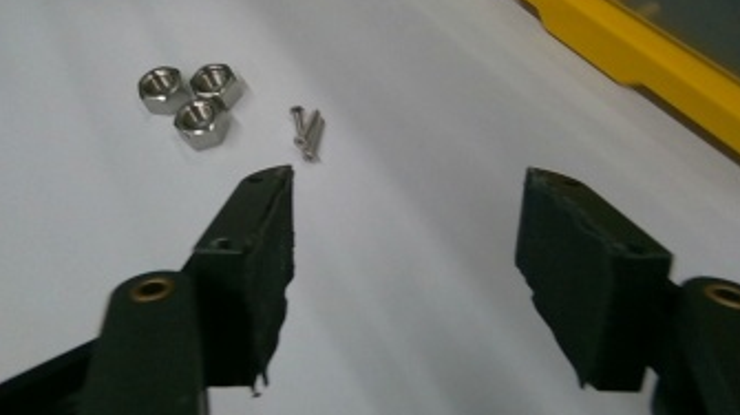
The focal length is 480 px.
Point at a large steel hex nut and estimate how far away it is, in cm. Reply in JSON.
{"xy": [215, 82], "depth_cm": 23.8}
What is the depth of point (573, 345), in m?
0.081
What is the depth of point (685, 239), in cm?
18.2
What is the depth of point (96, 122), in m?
0.240
